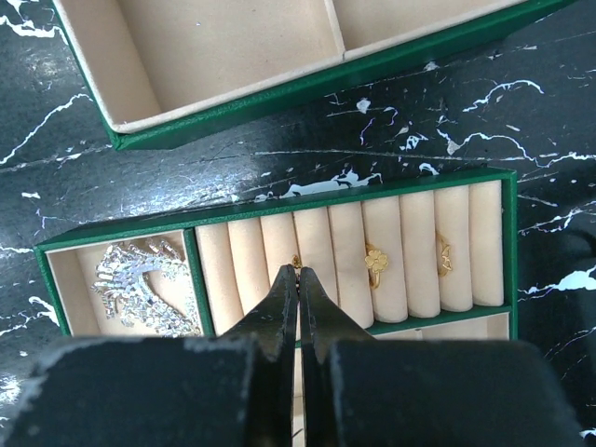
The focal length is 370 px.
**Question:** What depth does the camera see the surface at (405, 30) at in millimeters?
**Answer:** ~161 mm

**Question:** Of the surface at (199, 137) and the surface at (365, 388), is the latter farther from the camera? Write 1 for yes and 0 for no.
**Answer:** 0

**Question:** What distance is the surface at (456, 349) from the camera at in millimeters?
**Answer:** ~33 mm

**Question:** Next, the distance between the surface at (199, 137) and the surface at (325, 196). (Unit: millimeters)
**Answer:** ~64 mm

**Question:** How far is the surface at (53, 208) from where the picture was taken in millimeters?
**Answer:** ~177 mm

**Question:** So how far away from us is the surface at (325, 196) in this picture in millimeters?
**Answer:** ~170 mm

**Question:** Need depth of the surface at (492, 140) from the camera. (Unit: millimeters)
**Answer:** ~180 mm

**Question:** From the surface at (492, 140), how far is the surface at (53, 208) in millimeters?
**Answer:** ~219 mm

